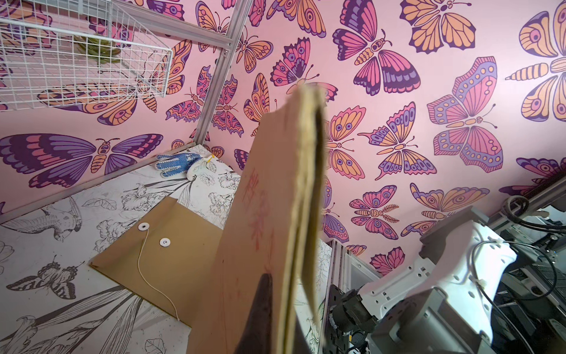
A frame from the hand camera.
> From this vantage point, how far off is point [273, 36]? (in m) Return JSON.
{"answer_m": 0.66}
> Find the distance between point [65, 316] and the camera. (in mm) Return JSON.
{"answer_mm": 342}
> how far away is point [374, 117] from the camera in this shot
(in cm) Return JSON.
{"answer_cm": 64}
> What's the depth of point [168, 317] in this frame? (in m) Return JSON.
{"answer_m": 0.41}
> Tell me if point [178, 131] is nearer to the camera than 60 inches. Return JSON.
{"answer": true}
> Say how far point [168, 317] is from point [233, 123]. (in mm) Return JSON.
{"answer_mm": 639}
